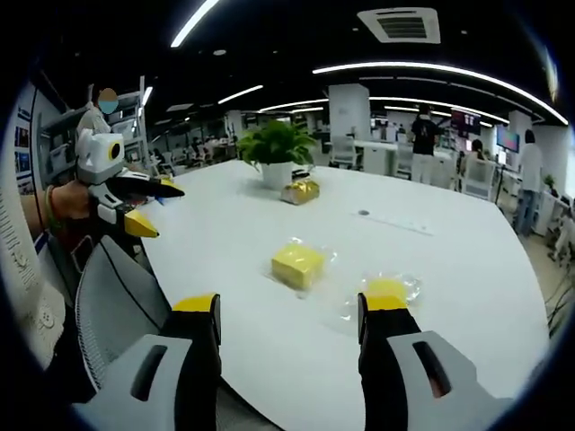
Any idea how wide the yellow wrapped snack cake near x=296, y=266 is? approximately 95 millimeters
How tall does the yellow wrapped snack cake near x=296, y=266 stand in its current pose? approximately 41 millimeters
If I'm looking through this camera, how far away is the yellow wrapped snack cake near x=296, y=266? approximately 344 millimeters
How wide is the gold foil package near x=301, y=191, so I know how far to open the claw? approximately 88 millimeters
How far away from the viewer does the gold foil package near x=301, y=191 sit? approximately 701 millimeters
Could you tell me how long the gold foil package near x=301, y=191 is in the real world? approximately 152 millimeters
